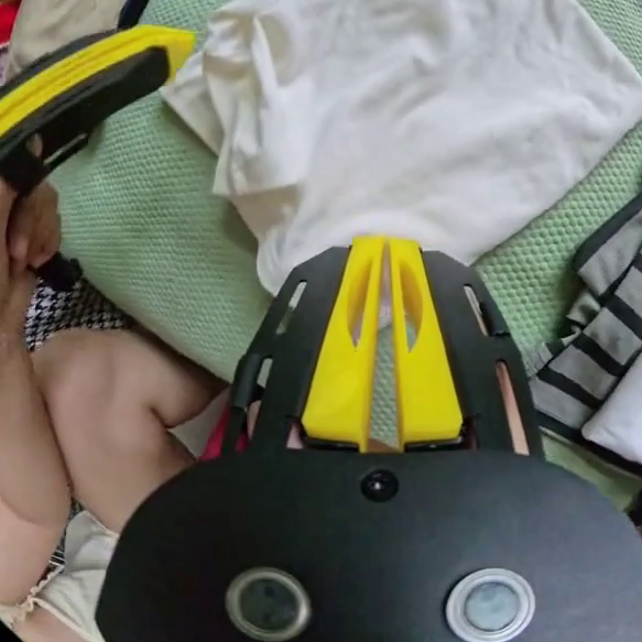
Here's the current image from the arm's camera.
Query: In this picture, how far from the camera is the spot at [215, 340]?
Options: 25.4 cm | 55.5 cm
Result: 25.4 cm
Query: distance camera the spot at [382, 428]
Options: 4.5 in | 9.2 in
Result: 9.2 in
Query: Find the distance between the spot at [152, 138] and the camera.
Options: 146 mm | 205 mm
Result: 205 mm
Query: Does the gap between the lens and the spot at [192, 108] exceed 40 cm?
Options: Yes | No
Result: No
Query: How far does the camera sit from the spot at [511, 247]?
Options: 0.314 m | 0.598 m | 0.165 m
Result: 0.165 m
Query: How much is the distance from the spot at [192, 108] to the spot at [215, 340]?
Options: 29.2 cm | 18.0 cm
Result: 18.0 cm
